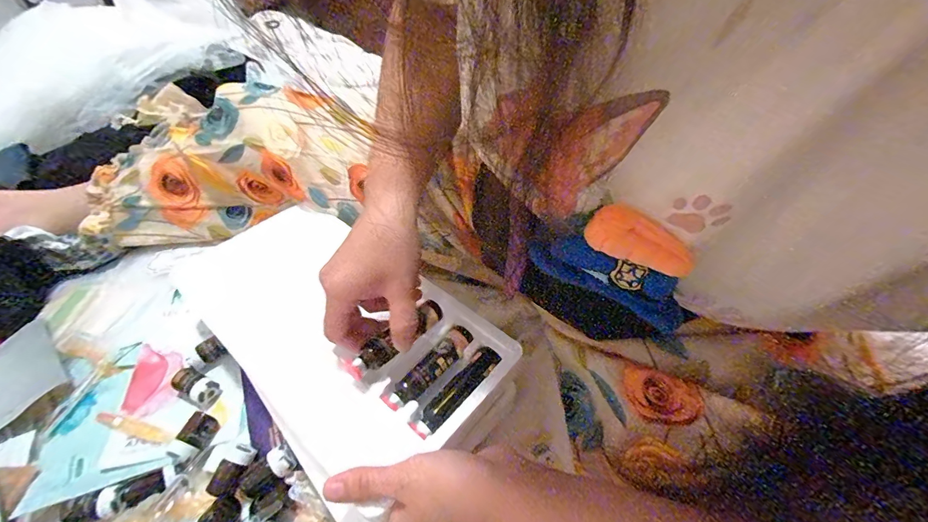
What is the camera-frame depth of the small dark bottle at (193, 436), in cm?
33.2
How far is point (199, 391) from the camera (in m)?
0.348
